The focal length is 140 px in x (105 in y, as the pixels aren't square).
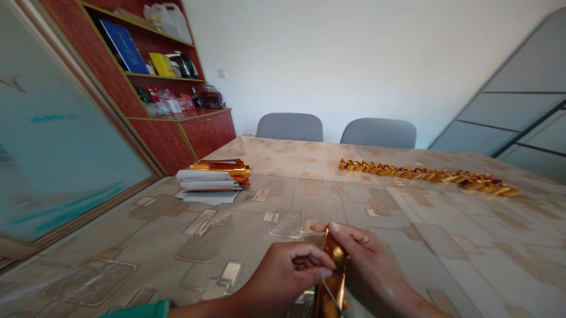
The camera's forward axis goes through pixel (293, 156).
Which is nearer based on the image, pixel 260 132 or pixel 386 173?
pixel 386 173

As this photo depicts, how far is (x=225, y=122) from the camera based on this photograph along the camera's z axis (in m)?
1.613

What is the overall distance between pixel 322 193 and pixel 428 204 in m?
0.280

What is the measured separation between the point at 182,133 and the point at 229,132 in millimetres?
638

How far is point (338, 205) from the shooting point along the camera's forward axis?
34.8 centimetres

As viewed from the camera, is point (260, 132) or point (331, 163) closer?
point (331, 163)

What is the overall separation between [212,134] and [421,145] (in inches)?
90.45

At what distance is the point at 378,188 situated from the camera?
422 millimetres

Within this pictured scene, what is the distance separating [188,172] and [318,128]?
2.371 ft

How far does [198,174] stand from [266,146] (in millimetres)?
375

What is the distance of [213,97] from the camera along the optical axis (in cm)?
146.3

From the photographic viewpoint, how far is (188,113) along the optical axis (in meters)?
1.471

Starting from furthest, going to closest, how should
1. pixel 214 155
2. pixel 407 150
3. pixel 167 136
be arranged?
pixel 167 136, pixel 407 150, pixel 214 155

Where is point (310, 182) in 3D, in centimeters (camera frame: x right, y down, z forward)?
(5.2, 10.6, 43.0)

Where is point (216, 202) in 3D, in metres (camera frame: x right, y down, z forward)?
(-0.189, 0.148, 0.339)

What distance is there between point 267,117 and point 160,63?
3.559 feet

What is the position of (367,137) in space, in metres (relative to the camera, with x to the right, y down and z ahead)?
(0.412, -0.149, 0.777)

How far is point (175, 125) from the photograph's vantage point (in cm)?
104.9

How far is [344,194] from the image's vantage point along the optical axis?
1.282 ft

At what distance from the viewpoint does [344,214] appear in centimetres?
32.5

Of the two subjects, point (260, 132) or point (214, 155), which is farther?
point (260, 132)

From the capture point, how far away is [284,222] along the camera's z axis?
0.297m

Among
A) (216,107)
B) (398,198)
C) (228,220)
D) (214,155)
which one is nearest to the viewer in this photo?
(228,220)
